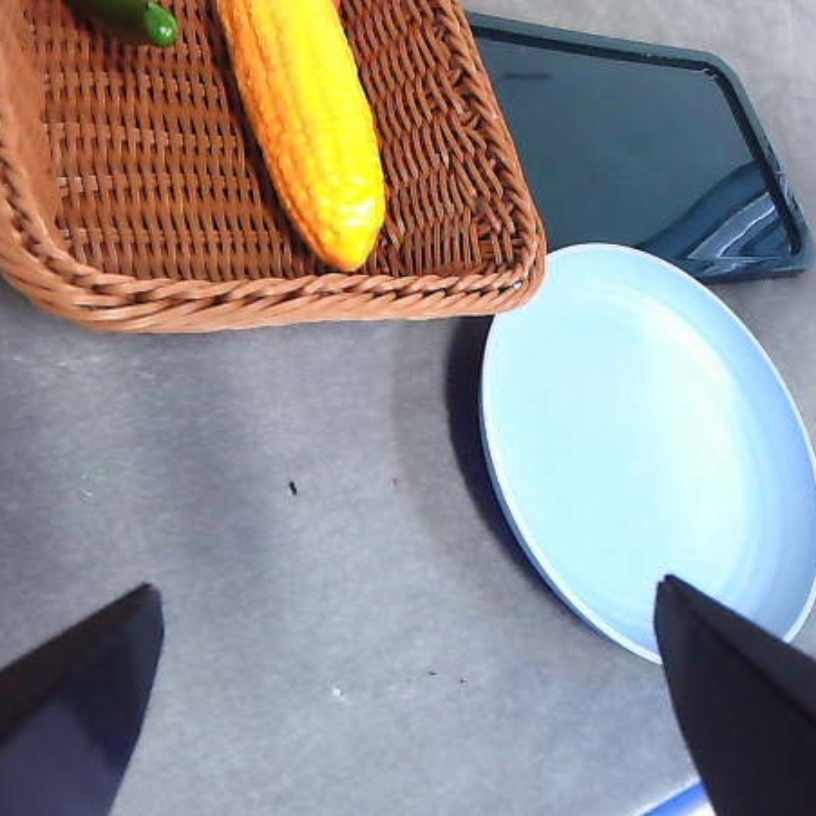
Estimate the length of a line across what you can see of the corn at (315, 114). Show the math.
Actual size ≈ 4.5 cm
Endpoints: (253, 127), (368, 103)
Size in the image = √((368 − 253)² + (127 − 103)²) = 117 px
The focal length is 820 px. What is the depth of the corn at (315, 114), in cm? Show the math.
Distance from the camera = focal length × actual size / size in the image = 820 × 4.5 / 117 = 31.5 cm
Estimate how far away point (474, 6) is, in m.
0.452
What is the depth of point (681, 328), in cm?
43.0
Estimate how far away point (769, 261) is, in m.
0.496
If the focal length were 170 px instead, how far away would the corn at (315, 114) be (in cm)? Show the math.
Distance from the camera = focal length × actual size / size in the image = 170 × 4.5 / 117 = 6.5 cm
